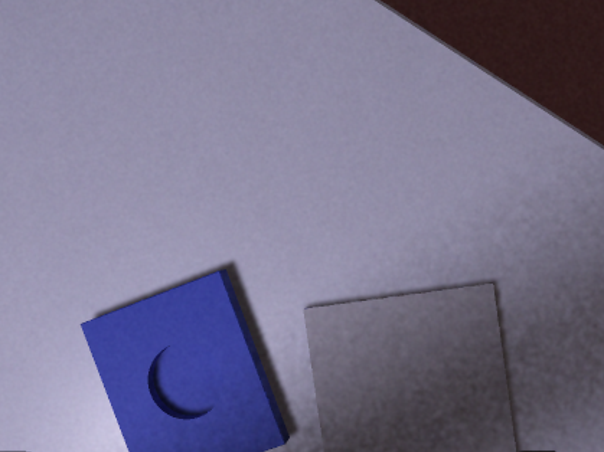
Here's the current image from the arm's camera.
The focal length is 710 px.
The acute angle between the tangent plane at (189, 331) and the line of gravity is 90°.
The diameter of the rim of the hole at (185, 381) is 3.7cm.
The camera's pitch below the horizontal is 80°.
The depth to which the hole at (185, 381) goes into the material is 0.7cm.
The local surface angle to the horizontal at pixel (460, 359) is 0°.
